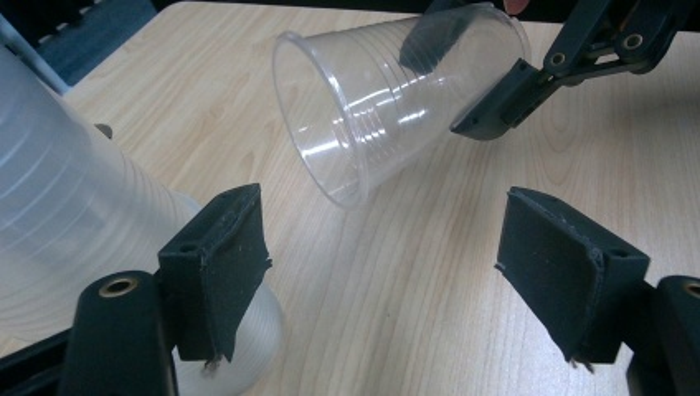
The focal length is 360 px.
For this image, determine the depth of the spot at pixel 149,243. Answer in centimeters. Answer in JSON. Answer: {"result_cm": 11.0}
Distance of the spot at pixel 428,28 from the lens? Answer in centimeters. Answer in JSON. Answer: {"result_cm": 13.6}
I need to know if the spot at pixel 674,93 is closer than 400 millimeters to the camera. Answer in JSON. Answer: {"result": true}
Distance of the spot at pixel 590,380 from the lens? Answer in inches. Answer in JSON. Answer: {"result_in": 6.8}
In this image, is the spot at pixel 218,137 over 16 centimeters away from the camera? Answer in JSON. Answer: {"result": true}
